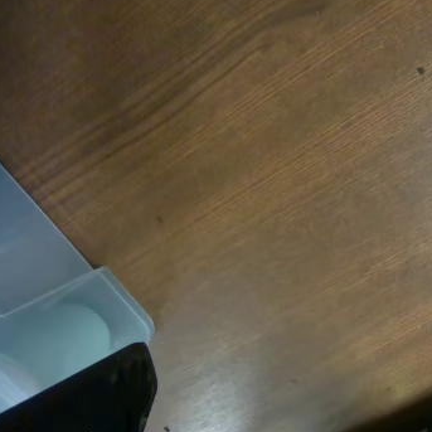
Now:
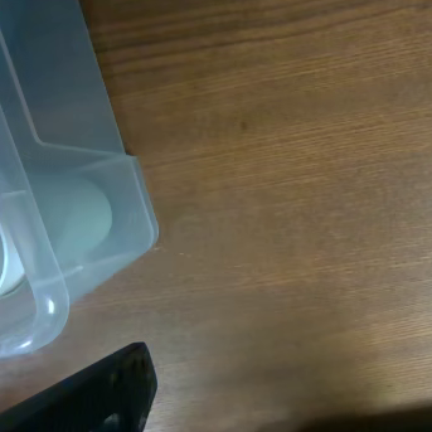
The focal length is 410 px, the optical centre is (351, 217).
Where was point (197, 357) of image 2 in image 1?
[216, 419]
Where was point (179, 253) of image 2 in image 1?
[161, 343]
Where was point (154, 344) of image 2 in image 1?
[177, 420]
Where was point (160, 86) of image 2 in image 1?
[75, 213]
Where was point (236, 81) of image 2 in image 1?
[134, 184]
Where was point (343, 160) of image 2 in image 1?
[258, 216]
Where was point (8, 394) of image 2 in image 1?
out of view
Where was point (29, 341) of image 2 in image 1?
out of view
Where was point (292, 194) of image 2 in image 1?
[229, 261]
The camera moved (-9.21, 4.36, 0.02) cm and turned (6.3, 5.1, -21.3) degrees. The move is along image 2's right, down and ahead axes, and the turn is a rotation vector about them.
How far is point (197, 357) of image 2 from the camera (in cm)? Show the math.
Match in image 1: (216, 419)
Lens distortion: small
Corrected for the turn = (216, 419) rotated by (-6.3, -5.1, 21.3) degrees = (85, 410)
Shift in x = 85 - 197 = -112 px
Pixels from centre = 85 - 351 = -266 px
Depth = (focal length × move right - pixels from centre × move ahead) / shift = (410 × (-9.21) - (-266) × 0.02) / (-112) = (-3776.1 - (-5.32)) / (-112) = -3770.78 / (-112) = 33.7 cm
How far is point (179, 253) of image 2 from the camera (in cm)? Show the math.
Match in image 1: (161, 343)
Lens distortion: small
Corrected for the turn = (161, 343) rotated by (-6.3, -5.1, 21.3) degrees = (63, 308)
Shift in x = 63 - 179 = -116 px
Pixels from centre = 63 - 351 = -288 px
Depth = (focal length × move right - pixels from centre × move ahead) / shift = (410 × (-9.21) - (-288) × 0.02) / (-116) = (-3776.1 - (-5.76)) / (-116) = -3770.34 / (-116) = 32.5 cm
